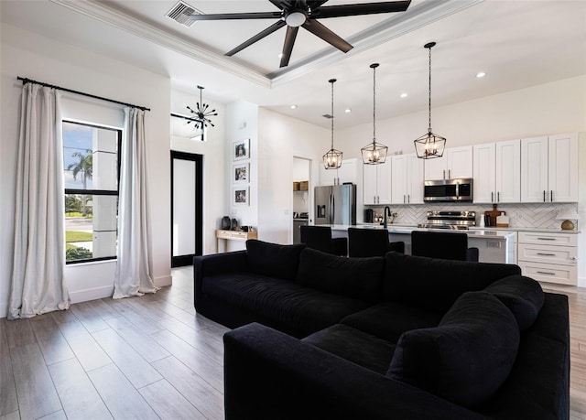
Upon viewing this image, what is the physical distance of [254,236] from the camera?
568 centimetres

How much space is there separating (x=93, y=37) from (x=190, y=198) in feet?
11.0

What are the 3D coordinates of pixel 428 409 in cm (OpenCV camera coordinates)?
(35, 51, 72)

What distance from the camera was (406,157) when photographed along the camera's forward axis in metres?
6.06

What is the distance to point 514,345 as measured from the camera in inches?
38.1

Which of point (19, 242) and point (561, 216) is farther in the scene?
point (561, 216)

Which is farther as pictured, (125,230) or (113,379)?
(125,230)

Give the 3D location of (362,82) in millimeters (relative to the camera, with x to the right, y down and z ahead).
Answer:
(1149, -2115, 4707)

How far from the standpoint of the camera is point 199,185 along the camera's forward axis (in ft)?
20.8

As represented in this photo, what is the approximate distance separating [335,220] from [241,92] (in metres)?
3.41

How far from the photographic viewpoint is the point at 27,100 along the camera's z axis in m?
3.27

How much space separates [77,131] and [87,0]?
1.60 m

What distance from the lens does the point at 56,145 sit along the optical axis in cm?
348

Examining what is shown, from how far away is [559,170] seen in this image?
4.44 meters

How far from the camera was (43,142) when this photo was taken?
3359mm

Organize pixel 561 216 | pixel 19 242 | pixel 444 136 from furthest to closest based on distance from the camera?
pixel 444 136
pixel 561 216
pixel 19 242

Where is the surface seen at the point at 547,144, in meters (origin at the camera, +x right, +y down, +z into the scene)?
(4.08, -1.06, 4.55)

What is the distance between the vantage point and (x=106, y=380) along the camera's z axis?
2.04m

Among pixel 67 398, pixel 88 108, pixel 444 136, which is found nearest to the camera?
pixel 67 398

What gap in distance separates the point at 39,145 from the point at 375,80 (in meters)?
4.72

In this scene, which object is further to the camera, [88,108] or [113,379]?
[88,108]

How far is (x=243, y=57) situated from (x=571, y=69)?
4.97 m

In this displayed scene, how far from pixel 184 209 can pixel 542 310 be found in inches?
236
